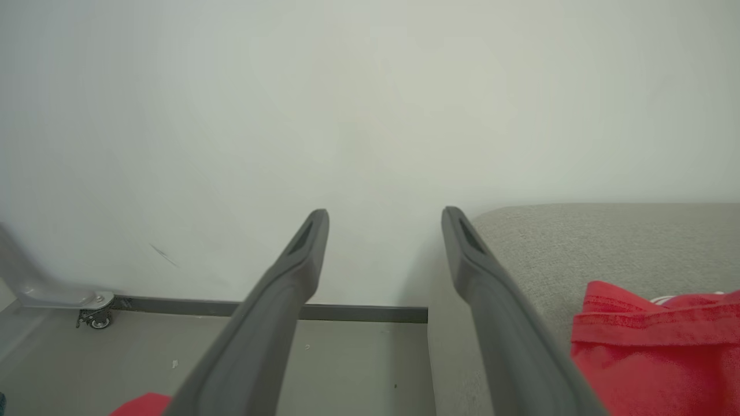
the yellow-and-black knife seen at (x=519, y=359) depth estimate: not in view
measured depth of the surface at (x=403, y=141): 40.3 centimetres
